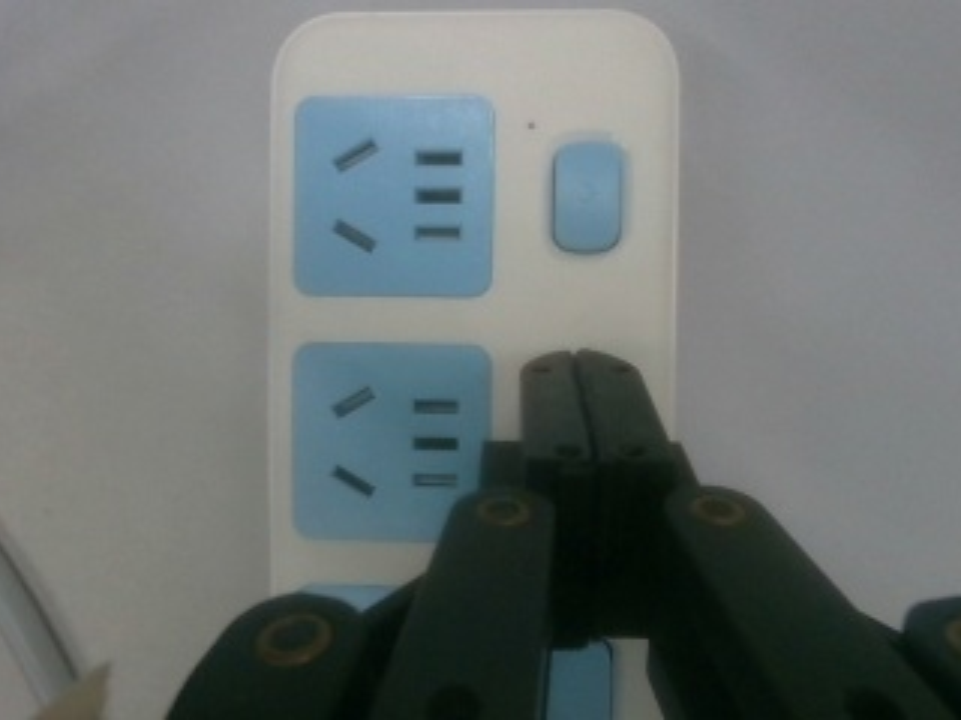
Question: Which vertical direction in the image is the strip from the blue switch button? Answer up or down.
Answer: Up

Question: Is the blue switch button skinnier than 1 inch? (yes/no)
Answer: Yes

